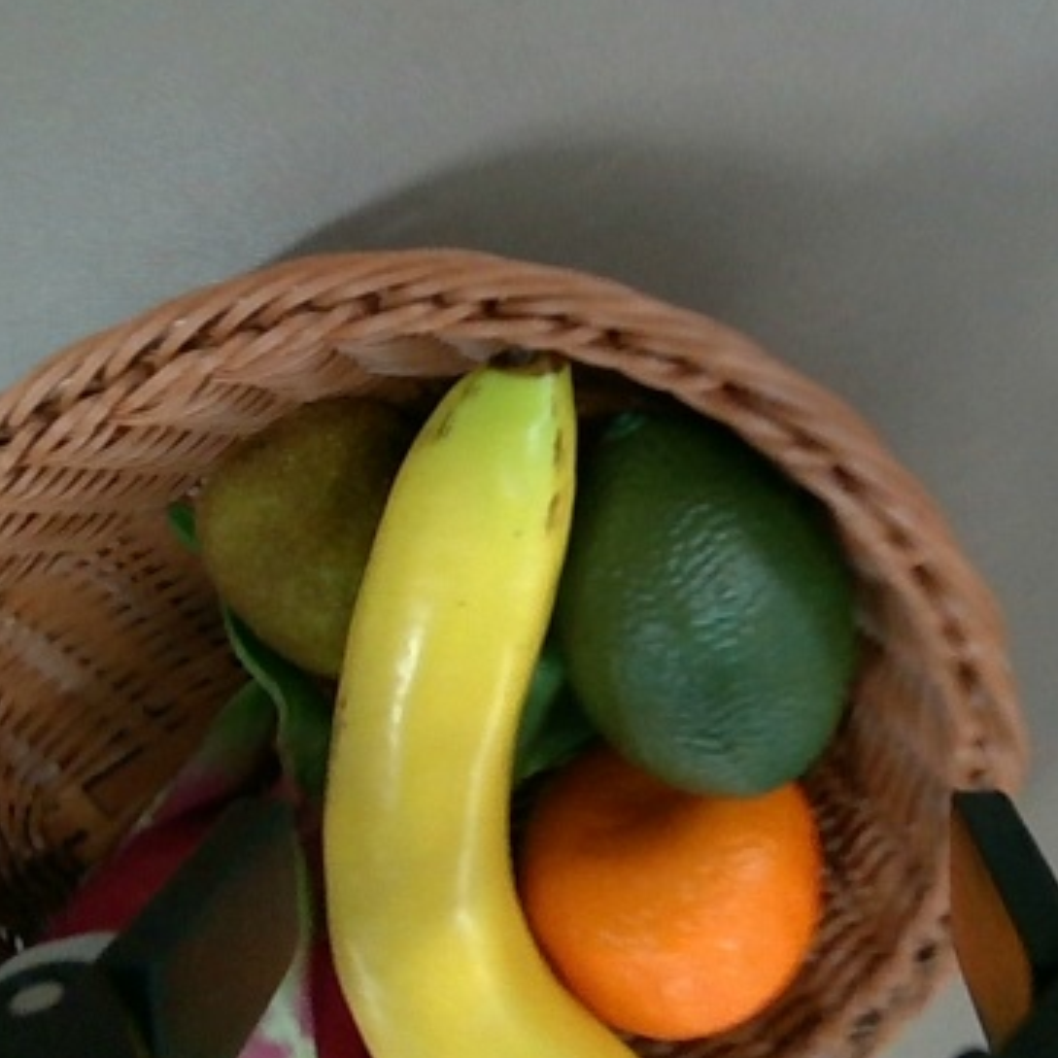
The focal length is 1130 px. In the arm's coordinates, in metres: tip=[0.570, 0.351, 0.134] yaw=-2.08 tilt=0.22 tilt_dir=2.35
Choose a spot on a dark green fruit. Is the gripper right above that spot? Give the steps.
Dark green fruit: pixel (706, 607)
Where the gripper would land: (659, 606)
Offset right in the image: about 0.009 m
Offset up in the image: about 0.000 m
Image right, in the arm's axes = (cos(yaw), sin(yaw)) = (cos(-2.08), sin(-2.08)) = (-0.487, -0.873)
Image up, in the arm's axes = (-sin(yaw), cos(yaw)) = (0.873, -0.487)
Move = offset right * image right + offset up * image up = 0.009 * (-0.487, -0.873) + 0.000 * (0.873, -0.487) = (-0.004, -0.008) m
Goal = tip + move = (0.570, 0.351) + (-0.004, -0.008) = (0.566, 0.343) m
Length of the move = sqrt((-0.004)^2 + (-0.008)^2) = 0.009 m
Lined up (within 0.02 m)? 0.009 < 0.02, so yes
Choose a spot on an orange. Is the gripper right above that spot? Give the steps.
Orange: pixel (668, 899)
Where the gripper would land: (659, 606)
Offset right in the image: about 0.000 m
Offset up in the image: about -0.071 m
Image right, in the arm's axes = (cos(yaw), sin(yaw)) = (cos(-2.08), sin(-2.08)) = (-0.487, -0.873)
Image up, in the arm's axes = (-sin(yaw), cos(yaw)) = (0.873, -0.487)
Move = offset right * image right + offset up * image up = 0.000 * (-0.487, -0.873) + (-0.071) * (0.873, -0.487) = (-0.062, 0.035) m
Goal = tip + move = (0.570, 0.351) + (-0.062, 0.035) = (0.508, 0.386) m
Length of the move = sqrt((-0.062)^2 + 0.035^2) = 0.071 m
Lined up (within 0.02 m)? 0.071 >= 0.02, so no
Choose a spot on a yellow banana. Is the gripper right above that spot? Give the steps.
Yellow banana: pixel (444, 785)
Where the gripper would land: (659, 606)
Offset right in the image: about -0.041 m
Offset up in the image: about -0.029 m
Image right, in the arm's axes = (cos(yaw), sin(yaw)) = (cos(-2.08), sin(-2.08)) = (-0.487, -0.873)
Image up, in the arm's axes = (-sin(yaw), cos(yaw)) = (0.873, -0.487)
Move = offset right * image right + offset up * image up = -0.041 * (-0.487, -0.873) + (-0.029) * (0.873, -0.487) = (-0.005, 0.050) m
Goal = tip + move = (0.570, 0.351) + (-0.005, 0.050) = (0.565, 0.401) m
Length of the move = sqrt((-0.005)^2 + 0.050^2) = 0.050 m
Lined up (within 0.02 m)? 0.050 >= 0.02, so no
